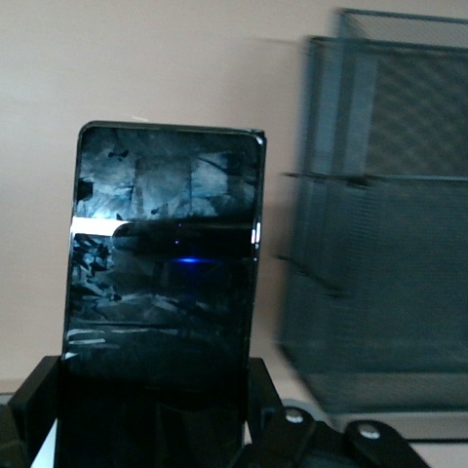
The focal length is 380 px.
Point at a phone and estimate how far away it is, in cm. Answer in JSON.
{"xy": [169, 197], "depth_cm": 13.9}
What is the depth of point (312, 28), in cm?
37.2
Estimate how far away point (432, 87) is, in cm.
39.1
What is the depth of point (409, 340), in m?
0.435
